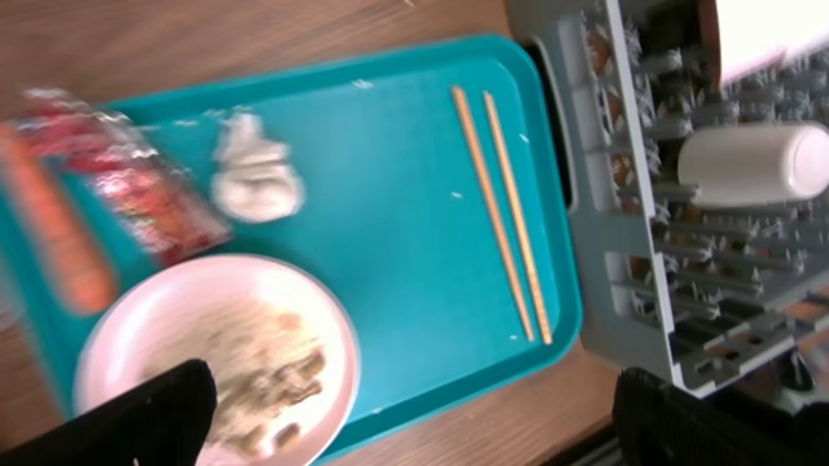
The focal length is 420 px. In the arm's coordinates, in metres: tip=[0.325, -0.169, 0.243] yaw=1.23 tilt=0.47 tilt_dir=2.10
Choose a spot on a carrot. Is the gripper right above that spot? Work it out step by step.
Carrot: at (73, 260)
Going straight down, the gripper lands at: (314, 245)
Offset right in the picture: about -0.152 m
Offset up in the picture: about -0.002 m
Picture right, in the arm's axes = (cos(yaw), sin(yaw)) = (cos(1.23), sin(1.23)) = (0.334, 0.942)
Picture up, in the arm's axes = (-sin(yaw), cos(yaw)) = (-0.942, 0.334)
Move = offset right * picture right + offset up * picture up = -0.152 * (0.334, 0.942) + (-0.002) * (-0.942, 0.334) = (-0.049, -0.144) m
New position = tip + move = (0.325, -0.169) + (-0.049, -0.144) = (0.276, -0.313) m
Length of the move = sqrt((-0.049)^2 + (-0.144)^2) = 0.152 m
Lined up (within 0.02 m)? 0.152 >= 0.02, so no
